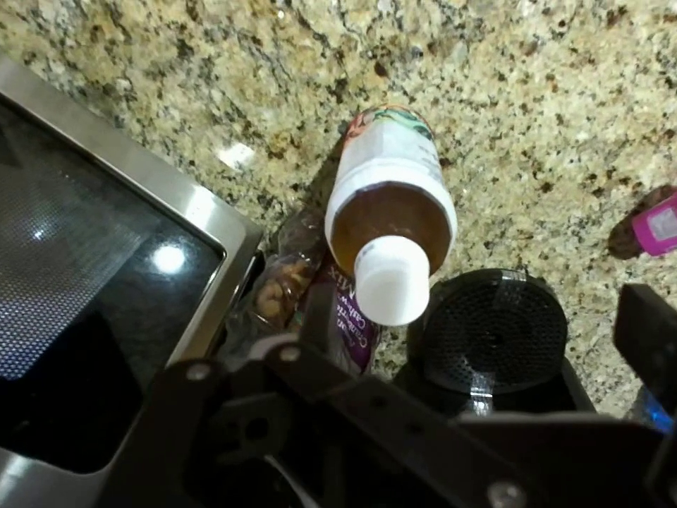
### Does point (x=3, y=101) appear deeper in the image than the coffee maker at (x=493, y=338)? True or false?
false

### From the camera, how far is the packet at (x=357, y=334)? Give it in inches.
14.4 in

### In this picture, how far from the camera is the bottle at (x=390, y=212)? Give it in inches.
9.1 in

### Not the pixel distance, the real one: how far is the coffee maker at (x=493, y=338) from the packet at (x=357, y=334)? Give it in inches.
5.1 in

### What depth does the camera see the microwave at (x=63, y=283) at? Give it in inches.
10.2 in

